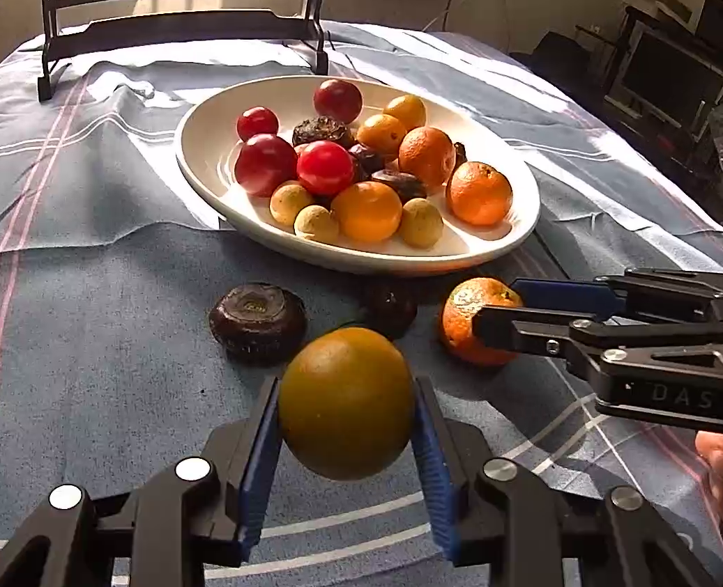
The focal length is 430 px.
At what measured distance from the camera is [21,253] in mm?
192

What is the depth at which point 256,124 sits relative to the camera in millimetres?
287

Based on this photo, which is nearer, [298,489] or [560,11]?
[298,489]

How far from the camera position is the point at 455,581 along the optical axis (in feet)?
0.423

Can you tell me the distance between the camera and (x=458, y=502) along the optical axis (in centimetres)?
7.0

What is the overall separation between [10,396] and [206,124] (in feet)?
0.734

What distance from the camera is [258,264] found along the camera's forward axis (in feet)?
0.730

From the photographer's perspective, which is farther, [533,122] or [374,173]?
[533,122]

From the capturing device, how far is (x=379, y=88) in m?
0.373

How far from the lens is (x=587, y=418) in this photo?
19.1 centimetres

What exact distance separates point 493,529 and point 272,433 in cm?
5.7

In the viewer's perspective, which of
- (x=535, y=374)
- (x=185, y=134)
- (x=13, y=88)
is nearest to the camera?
(x=535, y=374)

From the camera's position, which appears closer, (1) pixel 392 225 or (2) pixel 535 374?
(2) pixel 535 374

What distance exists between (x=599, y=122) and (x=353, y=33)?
445mm

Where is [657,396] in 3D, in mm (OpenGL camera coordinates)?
(86, -30, -101)

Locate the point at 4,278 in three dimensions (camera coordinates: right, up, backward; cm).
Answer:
(-19.9, 0.7, -17.8)

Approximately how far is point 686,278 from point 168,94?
1.497 ft

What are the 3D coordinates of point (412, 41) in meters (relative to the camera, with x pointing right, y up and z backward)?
(0.100, 0.472, -0.702)

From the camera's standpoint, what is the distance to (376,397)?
0.330 ft

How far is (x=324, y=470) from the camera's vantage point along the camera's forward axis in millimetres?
104

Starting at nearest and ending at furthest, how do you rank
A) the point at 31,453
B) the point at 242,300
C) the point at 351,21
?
the point at 31,453 → the point at 242,300 → the point at 351,21

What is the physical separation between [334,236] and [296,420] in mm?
139

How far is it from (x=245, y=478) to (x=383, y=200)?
0.589 feet
